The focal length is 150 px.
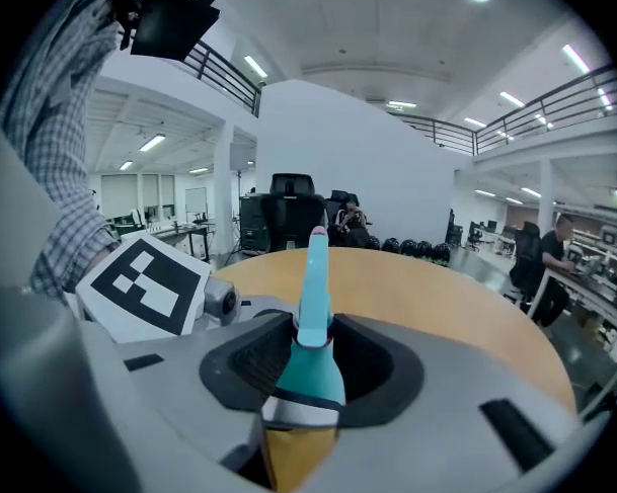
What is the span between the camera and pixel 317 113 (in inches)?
83.79

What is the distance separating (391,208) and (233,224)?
2.75 m

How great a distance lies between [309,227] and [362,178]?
5.502 ft

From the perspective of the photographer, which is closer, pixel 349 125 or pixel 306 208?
pixel 306 208

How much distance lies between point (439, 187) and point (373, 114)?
167.8 centimetres

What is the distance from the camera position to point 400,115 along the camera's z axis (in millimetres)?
2740

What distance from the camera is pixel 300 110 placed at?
2.17 metres

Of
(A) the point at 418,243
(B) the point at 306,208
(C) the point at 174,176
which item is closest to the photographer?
(B) the point at 306,208

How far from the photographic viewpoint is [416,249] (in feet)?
7.47

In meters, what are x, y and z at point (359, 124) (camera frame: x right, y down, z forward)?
(0.837, -2.033, 2.039)

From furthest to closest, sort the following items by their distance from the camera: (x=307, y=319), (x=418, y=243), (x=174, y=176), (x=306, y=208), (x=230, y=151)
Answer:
1. (x=174, y=176)
2. (x=418, y=243)
3. (x=230, y=151)
4. (x=306, y=208)
5. (x=307, y=319)

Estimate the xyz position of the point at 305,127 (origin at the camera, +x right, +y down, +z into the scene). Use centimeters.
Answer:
(-6.1, -208.0, 224.1)

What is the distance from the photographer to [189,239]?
2209 mm

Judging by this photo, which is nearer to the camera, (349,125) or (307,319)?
(307,319)

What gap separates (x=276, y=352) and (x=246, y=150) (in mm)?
2537

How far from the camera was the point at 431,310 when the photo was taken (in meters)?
0.32

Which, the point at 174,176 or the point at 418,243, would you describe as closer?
the point at 418,243

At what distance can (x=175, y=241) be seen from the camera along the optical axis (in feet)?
5.85

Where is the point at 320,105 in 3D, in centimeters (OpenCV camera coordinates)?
(20.3, -245.7, 207.5)

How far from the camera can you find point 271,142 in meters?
2.47

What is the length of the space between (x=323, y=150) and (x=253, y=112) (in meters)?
1.90

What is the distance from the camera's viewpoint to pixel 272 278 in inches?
18.10

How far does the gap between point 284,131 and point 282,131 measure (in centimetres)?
4.1
